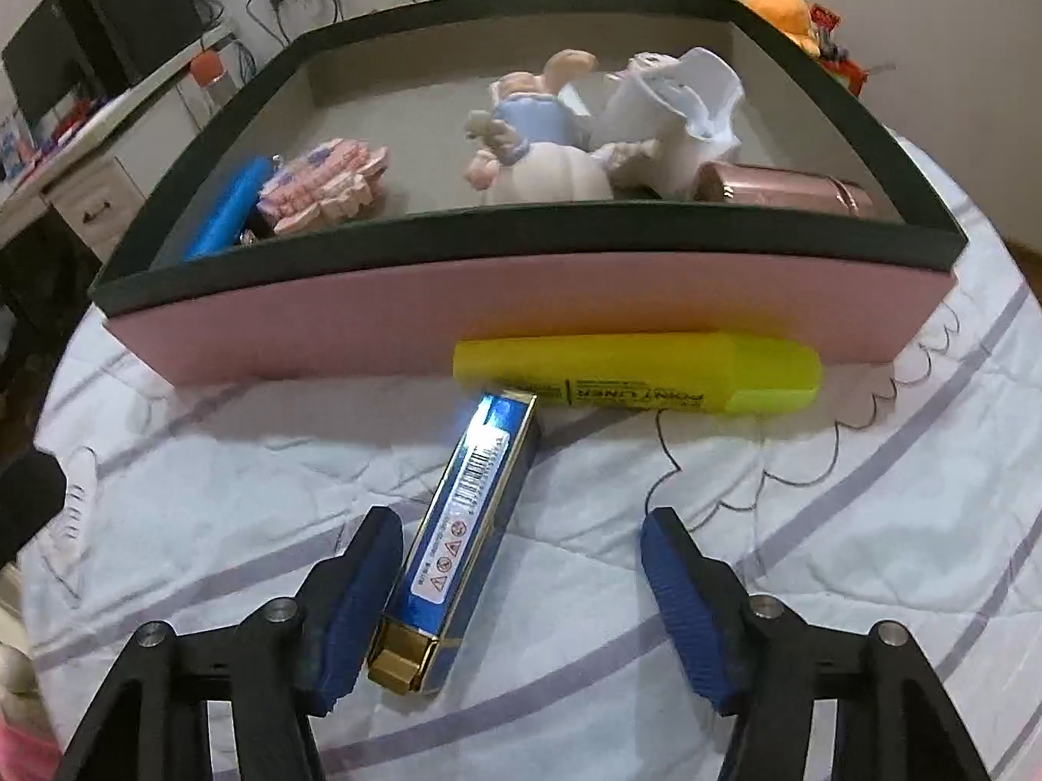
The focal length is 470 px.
Q1. Quick one: depth of the yellow highlighter?
1: 12 cm 2: 19 cm
A1. 1

Q2. Hey, how wide's the yellow highlighter?
1: 1 cm 2: 2 cm
A2. 2

Q3. Report the point-to-point distance between the yellow highlighter @ (712,373) and the slim blue box @ (432,604).
1: 17 cm 2: 9 cm
A3. 2

